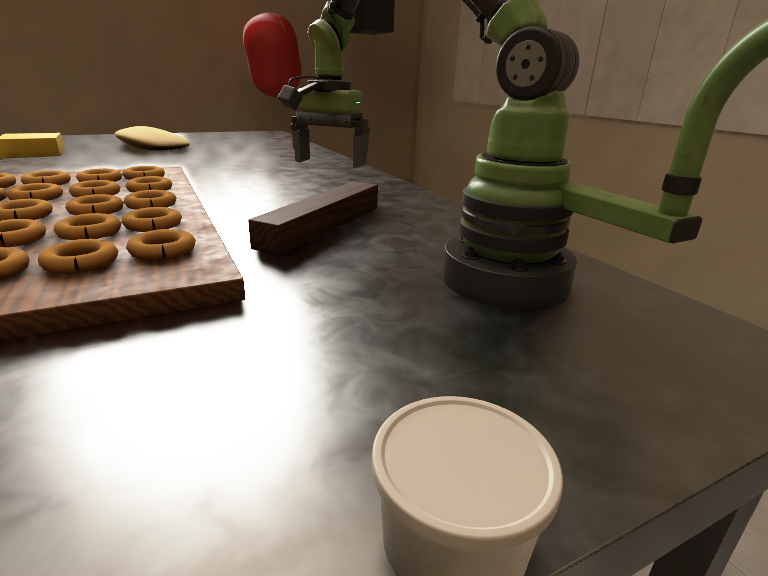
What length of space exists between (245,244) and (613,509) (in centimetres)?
63.2

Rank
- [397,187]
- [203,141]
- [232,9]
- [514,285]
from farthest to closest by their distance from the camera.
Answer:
[232,9] > [203,141] > [397,187] > [514,285]

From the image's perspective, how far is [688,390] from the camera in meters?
0.437

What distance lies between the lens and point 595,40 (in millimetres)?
2276

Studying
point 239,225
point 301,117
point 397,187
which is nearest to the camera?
point 301,117

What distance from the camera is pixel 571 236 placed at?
261.7cm

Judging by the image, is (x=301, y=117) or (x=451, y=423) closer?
(x=451, y=423)

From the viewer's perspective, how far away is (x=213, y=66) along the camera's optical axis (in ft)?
9.994

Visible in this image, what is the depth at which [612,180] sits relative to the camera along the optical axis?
7.644 feet

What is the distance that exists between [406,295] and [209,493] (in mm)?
352

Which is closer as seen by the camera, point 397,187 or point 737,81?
point 737,81

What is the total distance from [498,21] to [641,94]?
6.525 feet

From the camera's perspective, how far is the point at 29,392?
405mm

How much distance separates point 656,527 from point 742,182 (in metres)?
2.026

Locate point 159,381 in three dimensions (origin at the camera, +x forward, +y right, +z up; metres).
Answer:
(0.425, -0.205, -0.086)

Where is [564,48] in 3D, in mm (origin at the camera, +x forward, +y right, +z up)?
(505, 196, 261)

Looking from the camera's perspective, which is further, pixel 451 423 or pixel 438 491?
pixel 451 423

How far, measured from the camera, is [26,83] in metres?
2.660

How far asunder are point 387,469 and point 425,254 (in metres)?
0.524

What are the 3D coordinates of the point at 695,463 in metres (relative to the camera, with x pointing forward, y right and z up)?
(0.353, 0.237, -0.134)

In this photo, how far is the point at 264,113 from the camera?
3.299m

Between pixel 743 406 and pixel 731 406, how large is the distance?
0.011 metres

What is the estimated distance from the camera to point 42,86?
269.7 cm
